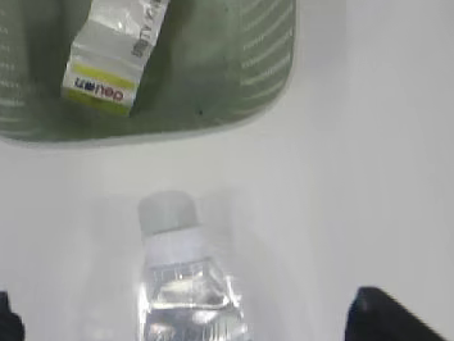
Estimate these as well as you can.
Question: How far is the waste paper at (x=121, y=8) from me, looking through this camera? [cm]
Answer: approximately 33cm

Question: do i go right to grab the waste paper? Reply YES or NO.
Answer: NO

